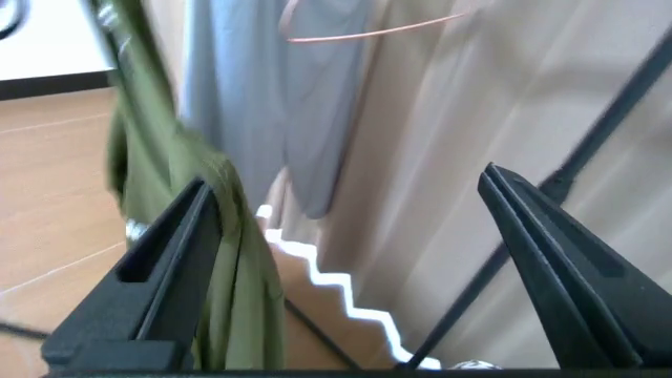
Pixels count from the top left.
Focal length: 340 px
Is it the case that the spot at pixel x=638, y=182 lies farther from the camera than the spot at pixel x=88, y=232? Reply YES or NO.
NO.
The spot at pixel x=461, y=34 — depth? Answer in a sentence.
From the lens, the spot at pixel x=461, y=34 is about 62.6 cm away.
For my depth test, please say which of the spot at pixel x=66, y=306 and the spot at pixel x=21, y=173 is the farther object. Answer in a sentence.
Between the spot at pixel x=66, y=306 and the spot at pixel x=21, y=173, the greater distance from the camera belongs to the spot at pixel x=21, y=173.
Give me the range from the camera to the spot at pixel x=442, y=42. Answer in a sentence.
The depth of the spot at pixel x=442, y=42 is 65.3 cm.
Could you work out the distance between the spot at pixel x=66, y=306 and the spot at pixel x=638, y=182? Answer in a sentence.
Measured in 3D, the distance from the spot at pixel x=66, y=306 to the spot at pixel x=638, y=182 is 131.1 cm.
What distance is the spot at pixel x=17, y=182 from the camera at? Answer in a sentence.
The depth at the spot at pixel x=17, y=182 is 117.5 cm.
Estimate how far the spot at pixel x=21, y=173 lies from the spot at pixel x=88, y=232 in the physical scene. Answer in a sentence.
The segment joining the spot at pixel x=88, y=232 and the spot at pixel x=21, y=173 has a length of 41.1 cm.
